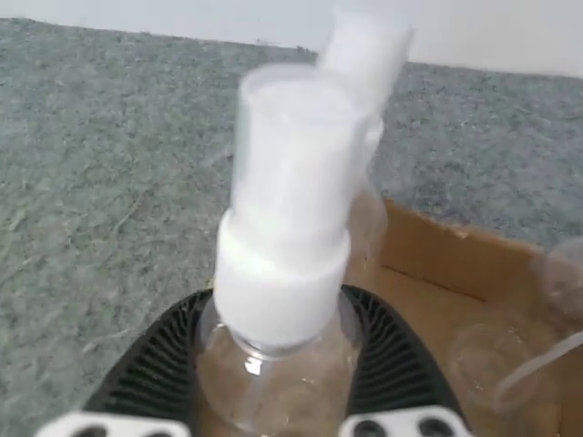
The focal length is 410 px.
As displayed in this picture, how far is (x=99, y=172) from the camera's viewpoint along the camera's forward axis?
26.2 centimetres

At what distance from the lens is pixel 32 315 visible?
209 mm

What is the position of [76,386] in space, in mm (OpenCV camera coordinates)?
(-104, 78, 193)

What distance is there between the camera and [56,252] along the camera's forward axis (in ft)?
0.752

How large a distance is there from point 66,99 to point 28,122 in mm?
32

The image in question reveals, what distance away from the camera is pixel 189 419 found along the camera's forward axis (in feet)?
0.277

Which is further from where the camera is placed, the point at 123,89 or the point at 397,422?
the point at 123,89

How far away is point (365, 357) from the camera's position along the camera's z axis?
10.0 cm

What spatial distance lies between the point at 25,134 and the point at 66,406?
190 mm

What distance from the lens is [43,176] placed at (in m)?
0.260

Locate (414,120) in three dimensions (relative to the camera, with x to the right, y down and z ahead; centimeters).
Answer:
(9.4, -8.1, 33.7)

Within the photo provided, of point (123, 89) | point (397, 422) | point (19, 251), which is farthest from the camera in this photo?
point (123, 89)

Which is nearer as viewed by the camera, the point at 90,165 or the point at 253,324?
the point at 253,324

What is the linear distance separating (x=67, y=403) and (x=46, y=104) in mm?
218

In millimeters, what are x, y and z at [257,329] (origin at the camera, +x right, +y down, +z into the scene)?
(-10, 25, 92)

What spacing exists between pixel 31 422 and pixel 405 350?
0.586 ft

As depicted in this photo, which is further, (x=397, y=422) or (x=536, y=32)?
(x=536, y=32)

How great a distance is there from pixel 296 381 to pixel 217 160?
0.661 ft

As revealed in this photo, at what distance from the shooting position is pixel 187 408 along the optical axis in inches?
3.40

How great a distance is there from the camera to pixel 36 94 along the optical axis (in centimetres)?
30.7

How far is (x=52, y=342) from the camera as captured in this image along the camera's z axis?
20.3 cm

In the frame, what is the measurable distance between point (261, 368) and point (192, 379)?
16mm

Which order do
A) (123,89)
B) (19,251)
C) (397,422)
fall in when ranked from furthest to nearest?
(123,89)
(19,251)
(397,422)
